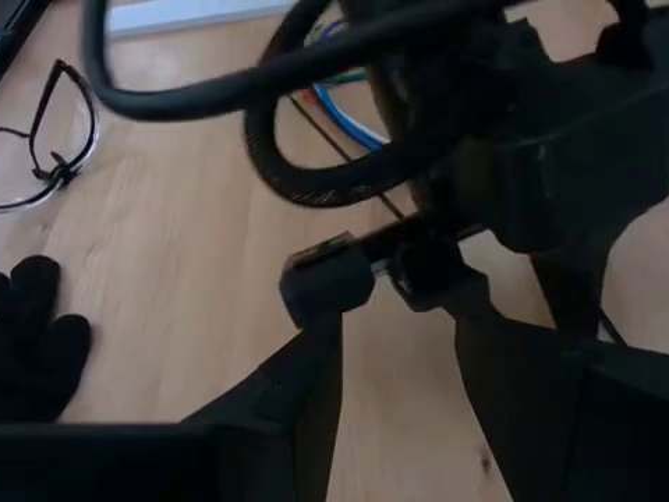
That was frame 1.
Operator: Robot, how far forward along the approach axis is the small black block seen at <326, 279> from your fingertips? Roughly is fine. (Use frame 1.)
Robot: About 48 mm.
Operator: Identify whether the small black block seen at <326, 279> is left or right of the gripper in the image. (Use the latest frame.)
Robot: left
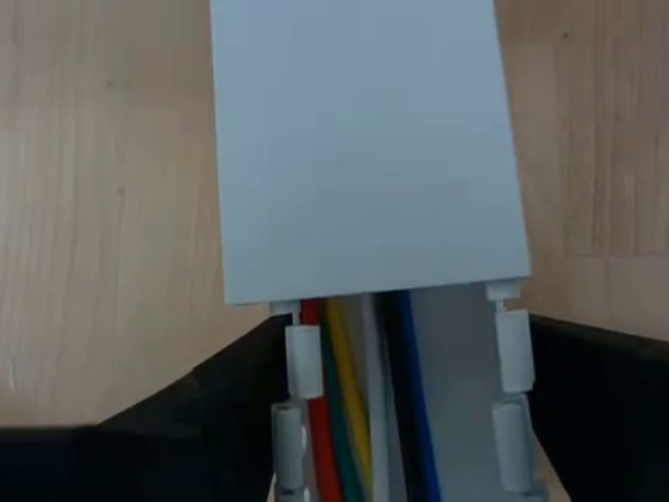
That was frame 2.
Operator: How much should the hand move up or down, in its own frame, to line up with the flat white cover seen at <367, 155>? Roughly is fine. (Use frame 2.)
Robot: Move 45 mm up.
